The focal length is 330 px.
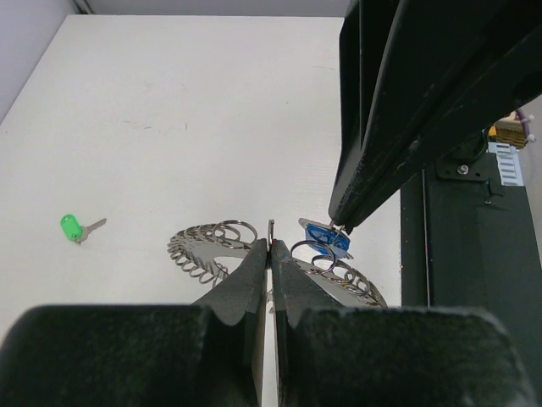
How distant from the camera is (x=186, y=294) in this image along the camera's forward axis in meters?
0.43

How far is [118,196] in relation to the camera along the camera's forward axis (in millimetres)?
510

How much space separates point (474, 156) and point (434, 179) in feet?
0.21

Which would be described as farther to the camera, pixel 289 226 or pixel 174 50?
pixel 174 50

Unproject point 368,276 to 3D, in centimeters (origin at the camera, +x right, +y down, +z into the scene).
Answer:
(12.3, 8.7, 42.4)

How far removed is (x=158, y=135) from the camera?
0.55 metres

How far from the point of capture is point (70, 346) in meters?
0.03

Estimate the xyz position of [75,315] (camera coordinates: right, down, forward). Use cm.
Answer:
(-2.0, 1.1, 3.4)

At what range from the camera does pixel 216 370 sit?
4.9cm

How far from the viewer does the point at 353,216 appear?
5.29 inches

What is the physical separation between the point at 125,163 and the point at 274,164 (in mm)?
243

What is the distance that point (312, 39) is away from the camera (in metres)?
0.62

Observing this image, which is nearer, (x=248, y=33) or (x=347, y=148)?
(x=347, y=148)

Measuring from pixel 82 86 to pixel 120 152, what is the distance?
191 mm

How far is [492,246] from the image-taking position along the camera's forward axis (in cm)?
42.2

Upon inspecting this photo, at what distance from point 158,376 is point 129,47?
0.76 metres
